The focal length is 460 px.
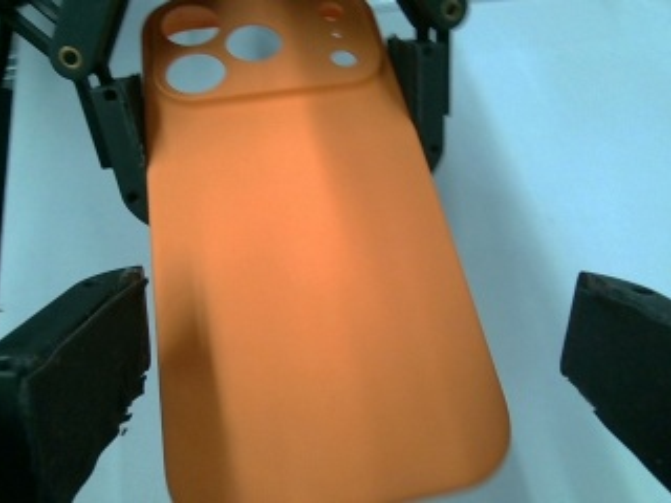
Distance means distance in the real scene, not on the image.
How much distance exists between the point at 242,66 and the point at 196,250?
0.062 m

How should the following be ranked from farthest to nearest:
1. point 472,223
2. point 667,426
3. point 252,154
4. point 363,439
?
1. point 472,223
2. point 252,154
3. point 363,439
4. point 667,426

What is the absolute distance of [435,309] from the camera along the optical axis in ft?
0.378

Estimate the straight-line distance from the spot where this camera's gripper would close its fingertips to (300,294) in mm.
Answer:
12

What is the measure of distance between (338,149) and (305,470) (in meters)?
0.083

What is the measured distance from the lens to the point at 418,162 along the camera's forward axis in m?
0.131

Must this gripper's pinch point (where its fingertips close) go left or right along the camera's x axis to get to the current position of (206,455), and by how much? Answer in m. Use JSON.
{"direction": "left", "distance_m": 0.031}

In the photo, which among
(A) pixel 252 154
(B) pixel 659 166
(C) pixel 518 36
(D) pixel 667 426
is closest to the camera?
(D) pixel 667 426

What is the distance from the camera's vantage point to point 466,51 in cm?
28.1

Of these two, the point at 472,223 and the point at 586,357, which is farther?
the point at 472,223

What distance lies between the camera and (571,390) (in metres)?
0.197

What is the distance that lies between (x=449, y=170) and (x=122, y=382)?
20.2 cm

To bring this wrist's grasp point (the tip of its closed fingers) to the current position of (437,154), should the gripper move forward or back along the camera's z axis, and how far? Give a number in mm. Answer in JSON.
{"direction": "forward", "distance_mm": 29}

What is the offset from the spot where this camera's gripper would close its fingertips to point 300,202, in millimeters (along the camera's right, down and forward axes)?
(-12, -20, 10)

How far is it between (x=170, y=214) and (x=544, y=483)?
0.560 feet

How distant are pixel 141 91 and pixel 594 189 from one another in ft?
0.732

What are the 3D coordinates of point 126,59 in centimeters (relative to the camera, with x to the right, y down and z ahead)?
(-12.1, -11.1, 25.6)

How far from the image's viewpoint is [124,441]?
0.171 metres

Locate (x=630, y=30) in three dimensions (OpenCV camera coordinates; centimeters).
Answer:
(18.8, -14.2, 30.0)

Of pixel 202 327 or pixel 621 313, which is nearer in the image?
pixel 621 313

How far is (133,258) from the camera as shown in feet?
0.669

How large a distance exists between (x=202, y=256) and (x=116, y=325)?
0.046 metres

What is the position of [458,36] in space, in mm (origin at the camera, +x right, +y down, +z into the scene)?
(76, -133, 285)

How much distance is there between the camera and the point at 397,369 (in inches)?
4.28

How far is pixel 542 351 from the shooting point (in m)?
0.203

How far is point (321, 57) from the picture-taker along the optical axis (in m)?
0.141
